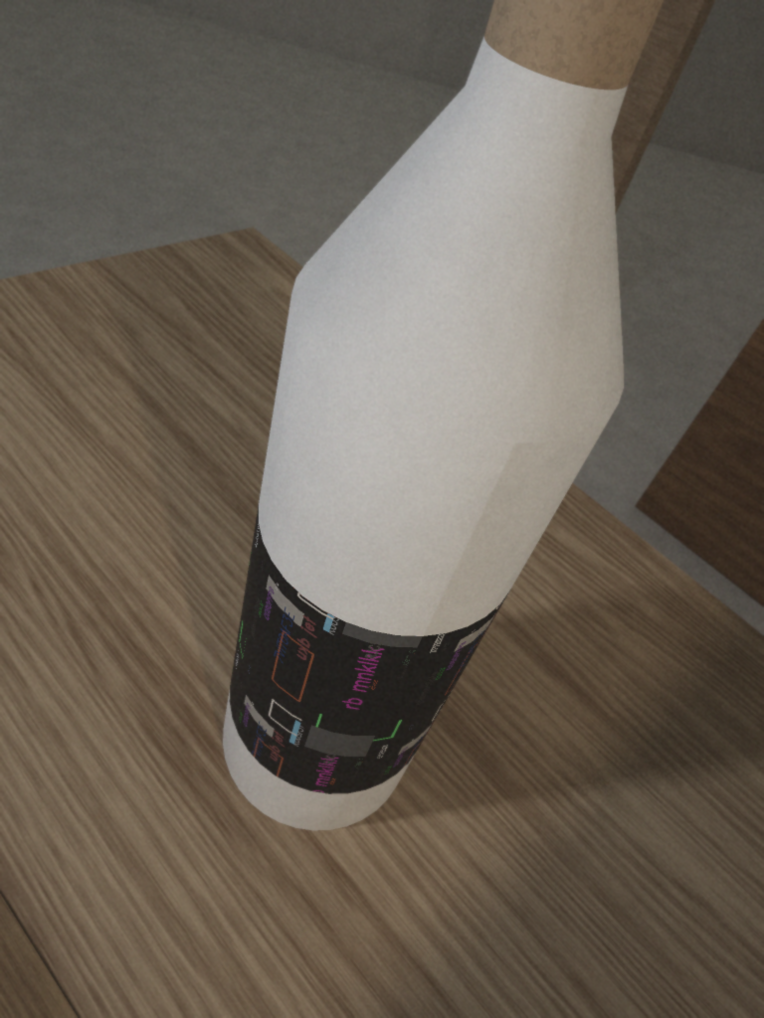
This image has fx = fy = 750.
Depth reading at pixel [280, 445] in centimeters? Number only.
20.1
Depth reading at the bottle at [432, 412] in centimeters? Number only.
16.1
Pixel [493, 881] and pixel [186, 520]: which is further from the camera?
pixel [186, 520]
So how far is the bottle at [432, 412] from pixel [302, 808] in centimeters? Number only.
21.4
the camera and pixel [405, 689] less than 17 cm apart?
nope
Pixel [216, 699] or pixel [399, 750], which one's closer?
pixel [399, 750]
